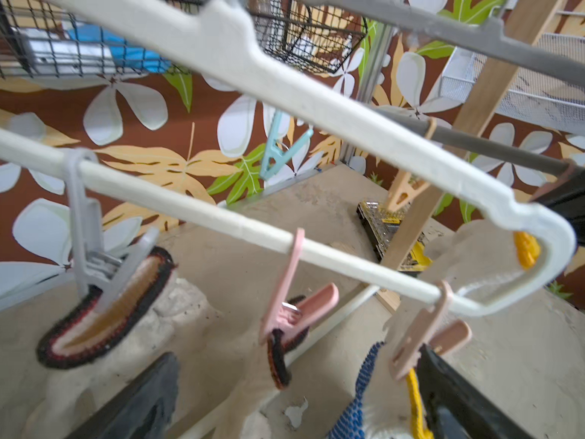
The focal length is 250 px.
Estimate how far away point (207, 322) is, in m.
0.245
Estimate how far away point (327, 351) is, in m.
0.352
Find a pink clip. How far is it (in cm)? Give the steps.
Pixel: (455, 336)
Opposite edges: (411, 324), (450, 351)
Size in pixels = √((450 − 411)² + (351 − 324)²) = 47 px
True size ≈ 2.8 cm
Depth = focal length × true size ÷ size in pixels = 250 × 2.8 ÷ 47 = 14.9 cm
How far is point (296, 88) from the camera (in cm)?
7.7
